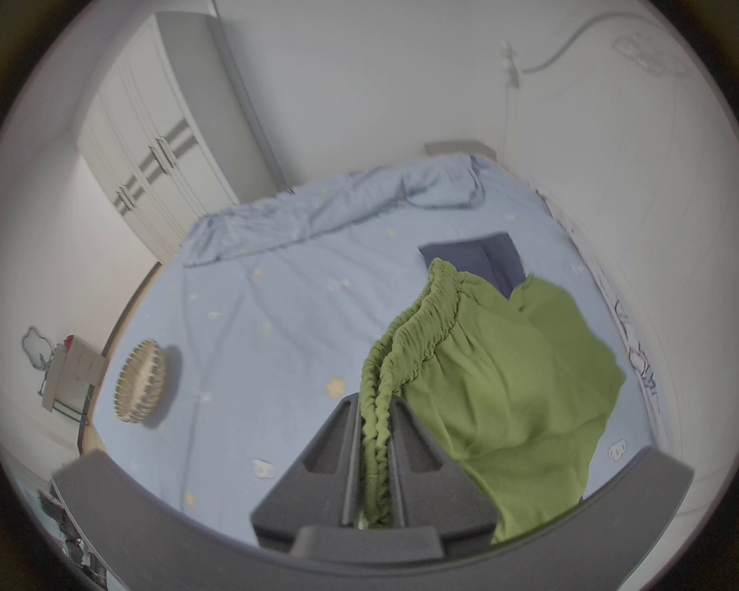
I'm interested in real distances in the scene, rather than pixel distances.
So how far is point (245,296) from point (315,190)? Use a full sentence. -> In the real scene, point (245,296) and point (315,190) are separated by 503 mm, point to point.
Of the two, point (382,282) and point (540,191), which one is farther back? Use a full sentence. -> Checking point (382,282) against point (540,191), the farther from the camera turns out to be point (540,191).
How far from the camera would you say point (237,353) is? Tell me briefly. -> The camera's distance to point (237,353) comes out to 409 mm.
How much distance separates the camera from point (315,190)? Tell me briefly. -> By my estimate, point (315,190) is 738 mm from the camera.
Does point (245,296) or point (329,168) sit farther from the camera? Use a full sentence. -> Of point (245,296) and point (329,168), the more distant from the viewpoint is point (329,168).
